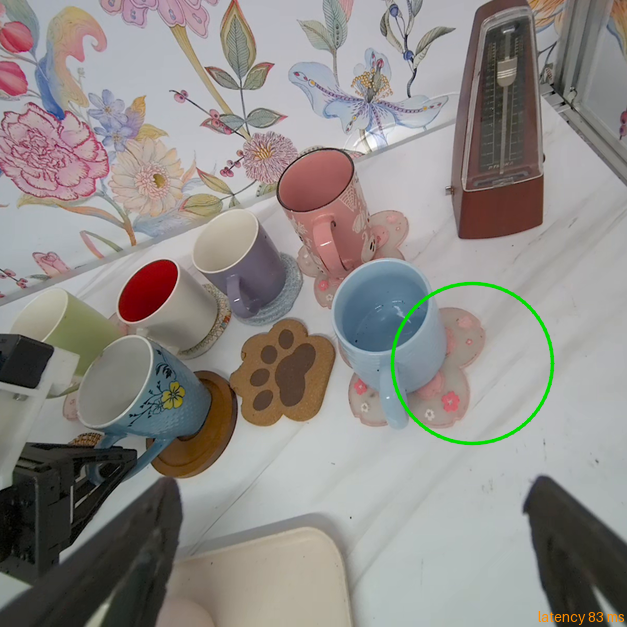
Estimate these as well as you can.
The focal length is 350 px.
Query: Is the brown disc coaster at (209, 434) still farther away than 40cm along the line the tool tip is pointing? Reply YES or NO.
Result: NO.
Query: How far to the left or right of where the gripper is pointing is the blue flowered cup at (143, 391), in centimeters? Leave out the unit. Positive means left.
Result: 17.3
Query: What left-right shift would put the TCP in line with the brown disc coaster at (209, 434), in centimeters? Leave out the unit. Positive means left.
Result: 14.9
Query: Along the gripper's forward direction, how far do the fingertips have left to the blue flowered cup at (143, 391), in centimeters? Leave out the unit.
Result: 17.4
